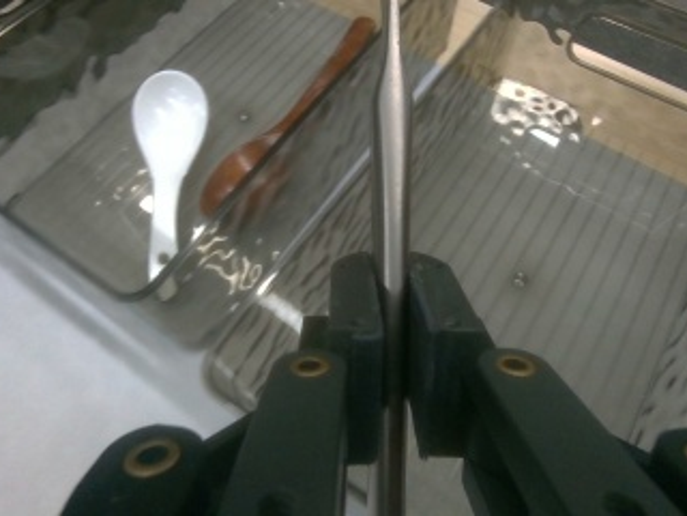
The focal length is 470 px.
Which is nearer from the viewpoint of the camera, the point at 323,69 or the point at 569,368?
the point at 569,368

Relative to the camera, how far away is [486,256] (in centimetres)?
24.4

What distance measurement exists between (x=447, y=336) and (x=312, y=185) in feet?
0.553

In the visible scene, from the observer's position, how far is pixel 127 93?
0.962ft

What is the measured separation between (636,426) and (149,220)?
262 millimetres

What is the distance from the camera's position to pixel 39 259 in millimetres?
248

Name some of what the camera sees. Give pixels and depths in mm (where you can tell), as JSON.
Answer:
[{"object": "brown wooden spoon", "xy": [282, 123]}, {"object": "white spoon", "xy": [168, 134], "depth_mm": 262}, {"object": "slim metal knife", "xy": [389, 138], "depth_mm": 88}]

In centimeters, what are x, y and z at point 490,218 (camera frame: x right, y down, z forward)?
(8.0, -2.2, 25.5)

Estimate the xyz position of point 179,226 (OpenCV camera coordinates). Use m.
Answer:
(-0.089, -0.017, 0.253)

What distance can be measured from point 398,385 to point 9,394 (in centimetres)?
21.6

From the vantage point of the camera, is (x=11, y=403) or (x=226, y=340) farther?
(x=11, y=403)

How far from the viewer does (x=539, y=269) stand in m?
0.241

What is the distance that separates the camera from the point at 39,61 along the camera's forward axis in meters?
0.238

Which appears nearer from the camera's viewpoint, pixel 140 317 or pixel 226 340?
pixel 226 340

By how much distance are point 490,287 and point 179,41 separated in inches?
9.94

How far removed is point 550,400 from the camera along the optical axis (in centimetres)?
6.1

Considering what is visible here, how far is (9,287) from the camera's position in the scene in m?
0.242

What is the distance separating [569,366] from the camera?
0.718 feet
